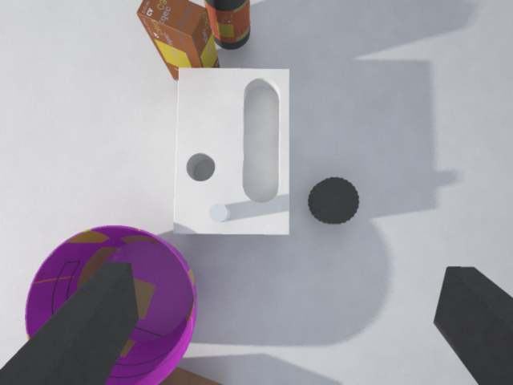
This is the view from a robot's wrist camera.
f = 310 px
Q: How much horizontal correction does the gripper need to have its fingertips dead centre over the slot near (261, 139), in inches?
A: 4.0
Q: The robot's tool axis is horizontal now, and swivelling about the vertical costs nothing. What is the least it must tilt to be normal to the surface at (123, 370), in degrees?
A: 12
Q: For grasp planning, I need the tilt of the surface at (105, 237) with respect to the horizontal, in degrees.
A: 78
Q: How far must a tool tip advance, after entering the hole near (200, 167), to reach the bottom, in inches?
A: 1.4
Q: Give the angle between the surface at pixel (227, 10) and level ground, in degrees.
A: 90
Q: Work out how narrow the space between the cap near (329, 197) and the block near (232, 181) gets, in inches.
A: 1.2
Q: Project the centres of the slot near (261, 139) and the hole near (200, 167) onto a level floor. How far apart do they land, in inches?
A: 2.5
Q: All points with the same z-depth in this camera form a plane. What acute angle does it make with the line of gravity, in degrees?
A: 85
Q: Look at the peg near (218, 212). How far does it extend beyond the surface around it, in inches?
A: 1.2
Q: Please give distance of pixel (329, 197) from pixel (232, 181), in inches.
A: 4.4
